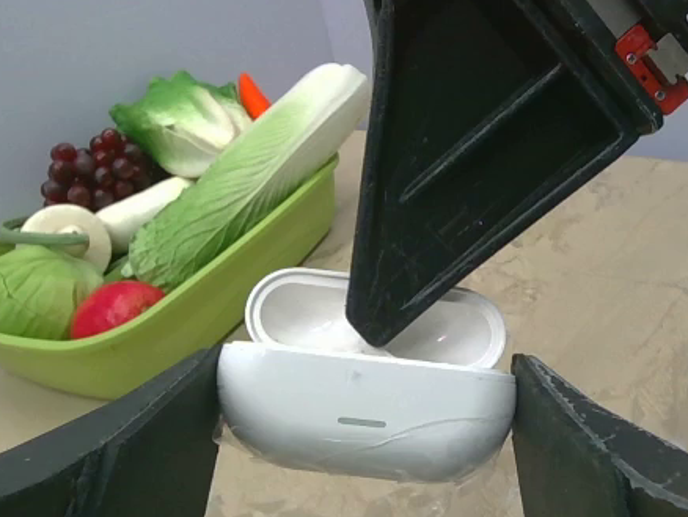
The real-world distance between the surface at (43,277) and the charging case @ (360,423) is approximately 0.434m.
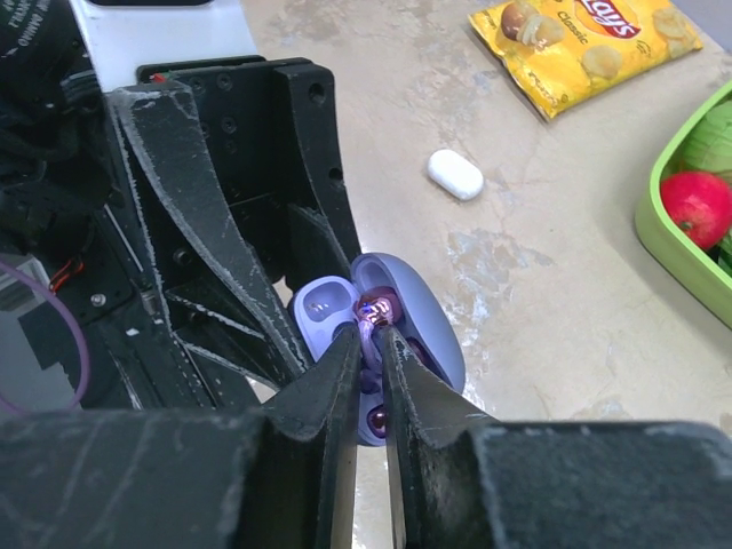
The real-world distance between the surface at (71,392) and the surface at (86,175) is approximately 0.302m.
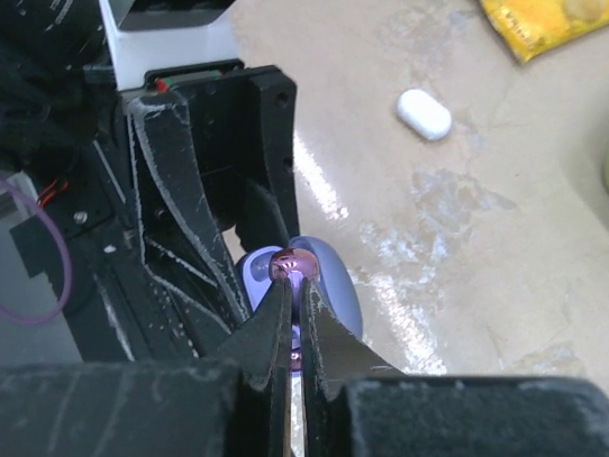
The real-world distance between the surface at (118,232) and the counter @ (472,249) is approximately 0.392m.
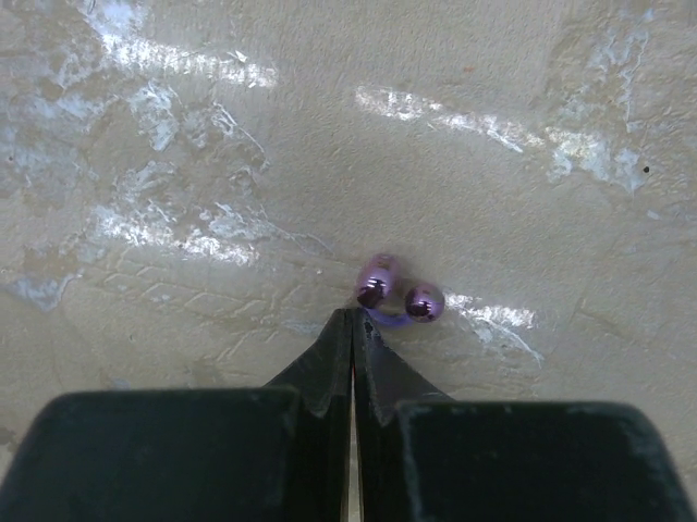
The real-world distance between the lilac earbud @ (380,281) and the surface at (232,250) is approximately 0.053m.
